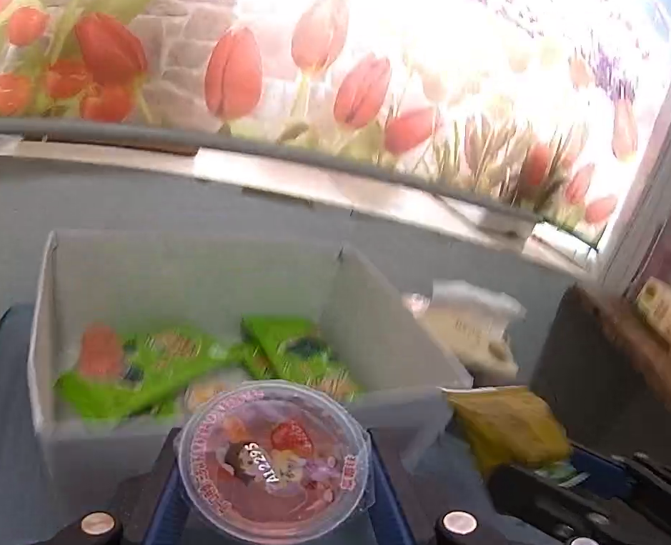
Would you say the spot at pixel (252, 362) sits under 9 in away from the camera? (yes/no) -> No.
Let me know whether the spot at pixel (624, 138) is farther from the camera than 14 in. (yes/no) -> Yes.
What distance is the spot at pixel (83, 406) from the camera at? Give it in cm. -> 27.3
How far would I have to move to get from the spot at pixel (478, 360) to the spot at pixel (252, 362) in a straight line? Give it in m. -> 0.232
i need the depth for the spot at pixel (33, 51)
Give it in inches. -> 12.5
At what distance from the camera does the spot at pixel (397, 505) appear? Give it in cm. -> 8.0
